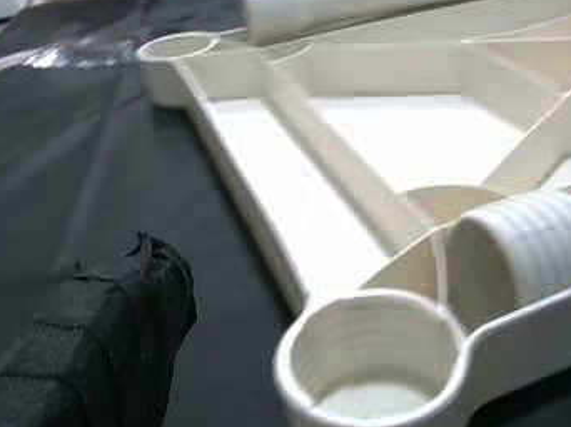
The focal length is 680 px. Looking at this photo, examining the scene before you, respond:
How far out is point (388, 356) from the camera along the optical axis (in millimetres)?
212

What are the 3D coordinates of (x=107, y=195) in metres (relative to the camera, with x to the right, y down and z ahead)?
(-0.096, -0.010, 0.381)

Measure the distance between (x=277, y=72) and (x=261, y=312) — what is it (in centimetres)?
19.9

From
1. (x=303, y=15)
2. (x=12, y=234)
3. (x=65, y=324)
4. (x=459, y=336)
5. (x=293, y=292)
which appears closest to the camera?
(x=65, y=324)

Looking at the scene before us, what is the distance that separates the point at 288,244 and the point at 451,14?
0.304 metres

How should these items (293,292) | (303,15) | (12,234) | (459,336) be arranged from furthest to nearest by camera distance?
(303,15) → (12,234) → (293,292) → (459,336)

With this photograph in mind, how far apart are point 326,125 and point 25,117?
0.854 ft

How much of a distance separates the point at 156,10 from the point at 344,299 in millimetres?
579

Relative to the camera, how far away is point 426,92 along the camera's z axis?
0.432 metres

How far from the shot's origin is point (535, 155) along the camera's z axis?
31.0 cm

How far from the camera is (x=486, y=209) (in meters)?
0.223

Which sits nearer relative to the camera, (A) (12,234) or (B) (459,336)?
(B) (459,336)

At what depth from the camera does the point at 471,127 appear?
377 mm

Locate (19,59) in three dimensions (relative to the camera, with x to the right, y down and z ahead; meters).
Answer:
(-0.240, -0.140, 0.637)

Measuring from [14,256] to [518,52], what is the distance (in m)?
0.306

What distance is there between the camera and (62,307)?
8.0 cm

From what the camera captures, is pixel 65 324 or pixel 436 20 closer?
pixel 65 324

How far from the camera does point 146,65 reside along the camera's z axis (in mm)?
478

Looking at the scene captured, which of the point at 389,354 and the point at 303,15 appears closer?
the point at 389,354

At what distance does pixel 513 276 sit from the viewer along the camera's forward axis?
208 millimetres

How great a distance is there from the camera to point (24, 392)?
6.7 centimetres

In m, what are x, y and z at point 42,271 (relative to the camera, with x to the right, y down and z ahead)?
(-0.113, 0.027, 0.331)

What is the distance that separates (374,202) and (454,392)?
119mm
